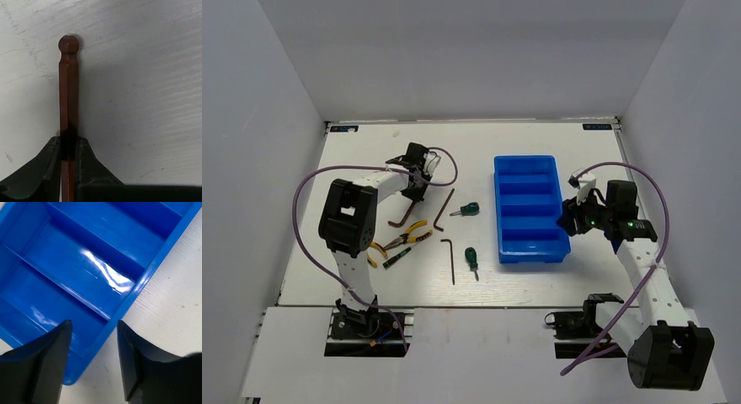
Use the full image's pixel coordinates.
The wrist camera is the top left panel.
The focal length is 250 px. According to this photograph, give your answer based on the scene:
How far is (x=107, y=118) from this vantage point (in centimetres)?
14.1

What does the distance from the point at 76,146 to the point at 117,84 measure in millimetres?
39

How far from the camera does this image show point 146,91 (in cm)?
13.2

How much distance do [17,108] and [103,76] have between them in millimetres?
55

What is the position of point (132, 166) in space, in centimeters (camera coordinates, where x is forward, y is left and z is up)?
(15.3, -1.9, -4.0)

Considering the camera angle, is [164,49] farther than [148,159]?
No

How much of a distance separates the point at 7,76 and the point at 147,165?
0.098 meters

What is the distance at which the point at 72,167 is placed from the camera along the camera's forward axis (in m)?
0.149

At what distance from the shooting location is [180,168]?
15.0cm

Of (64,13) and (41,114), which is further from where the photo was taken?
(41,114)

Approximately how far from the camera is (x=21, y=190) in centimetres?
6.9

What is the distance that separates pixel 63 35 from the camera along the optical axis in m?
0.124

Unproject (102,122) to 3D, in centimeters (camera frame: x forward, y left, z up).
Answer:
(14.2, 0.0, -1.3)

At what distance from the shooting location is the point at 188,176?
0.152 m

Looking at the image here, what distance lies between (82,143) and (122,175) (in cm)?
4.4

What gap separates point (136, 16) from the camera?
0.119 m

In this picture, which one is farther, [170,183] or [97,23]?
[170,183]

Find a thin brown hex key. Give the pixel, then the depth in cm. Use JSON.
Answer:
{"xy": [68, 82], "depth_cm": 13.0}
